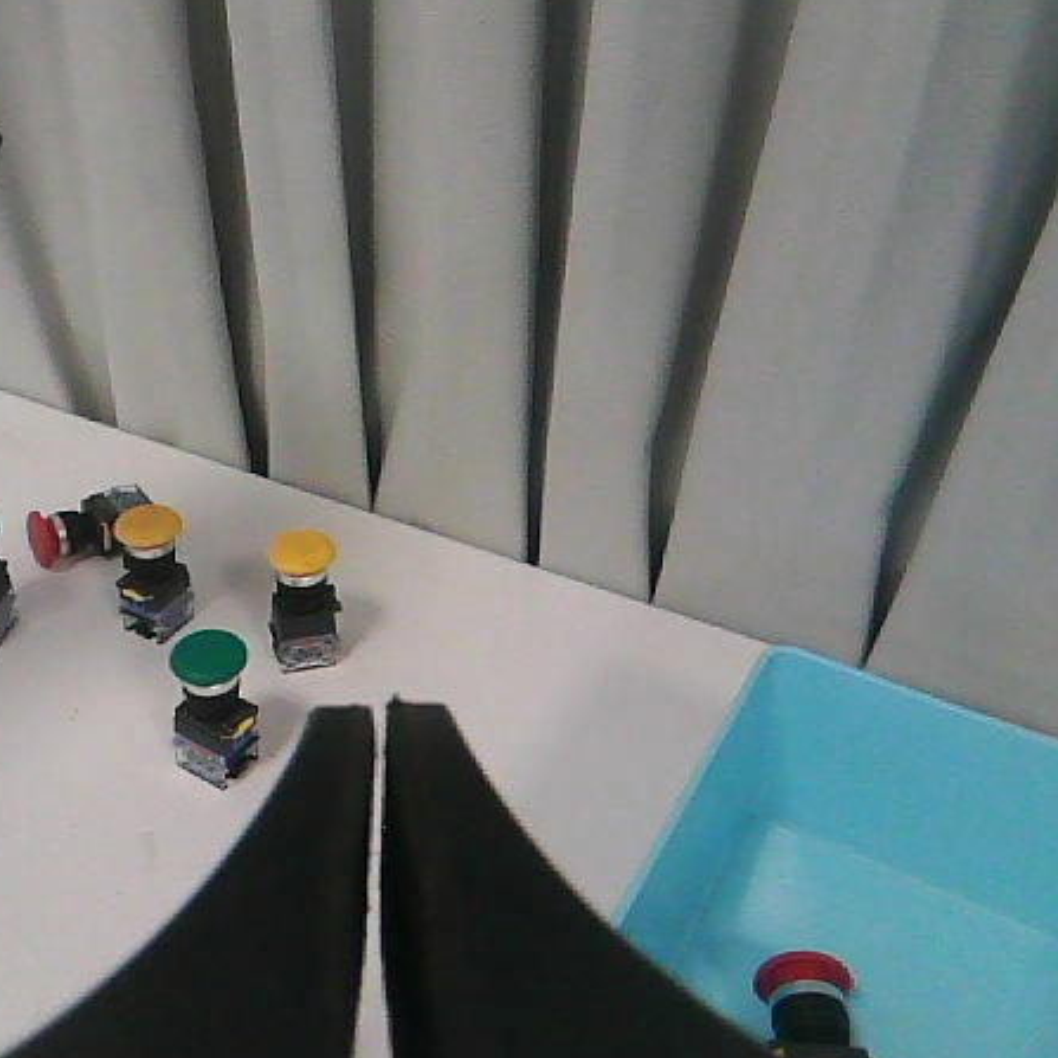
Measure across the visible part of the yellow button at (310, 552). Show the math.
True size ≈ 3.7 cm
Opposite edges: (268, 552), (334, 552)
Apparent size = 334 - 268 = 66 px
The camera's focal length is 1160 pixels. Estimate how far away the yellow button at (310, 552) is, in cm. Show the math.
Depth = focal length * true size / apparent size = 1160 * 3.7 / 66 = 65.0 cm
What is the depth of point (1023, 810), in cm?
51.0
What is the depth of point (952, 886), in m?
0.545
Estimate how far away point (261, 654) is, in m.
0.693
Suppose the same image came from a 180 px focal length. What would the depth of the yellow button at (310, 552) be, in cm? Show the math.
Depth = focal length * true size / apparent size = 180 * 3.7 / 66 = 10.1 cm
